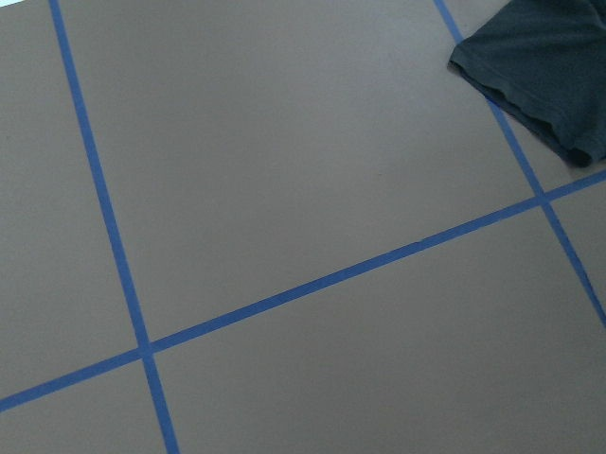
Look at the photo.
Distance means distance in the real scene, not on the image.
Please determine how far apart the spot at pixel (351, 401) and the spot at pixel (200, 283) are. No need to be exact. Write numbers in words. One hundred seventy-two millimetres
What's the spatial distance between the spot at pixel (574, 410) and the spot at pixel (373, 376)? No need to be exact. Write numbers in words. One hundred eighty-two millimetres
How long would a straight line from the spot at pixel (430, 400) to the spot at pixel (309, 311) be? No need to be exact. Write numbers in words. One hundred thirty-two millimetres
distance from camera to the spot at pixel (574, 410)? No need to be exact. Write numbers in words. Three hundred ninety millimetres
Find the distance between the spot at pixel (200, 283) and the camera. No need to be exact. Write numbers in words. Four hundred seven millimetres
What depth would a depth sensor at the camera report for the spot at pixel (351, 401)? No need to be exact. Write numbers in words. Three hundred eighty-six millimetres
